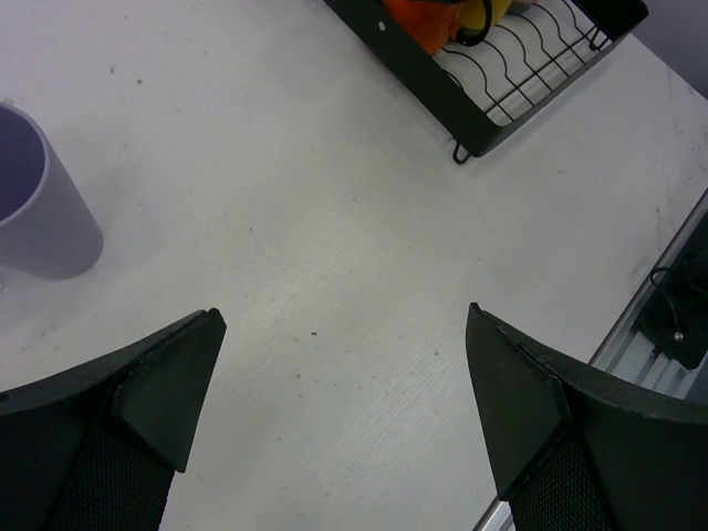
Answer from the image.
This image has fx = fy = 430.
distance from camera to the surface at [263, 341] (mm) ... 356
depth at the surface at [125, 245] (mm) ... 356
the surface at [502, 489] range from camera (mm) ... 111
camera distance the surface at [562, 157] minus the surface at [116, 40] (mm) ... 69
the surface at [345, 381] distance from viewpoint (mm) ... 360
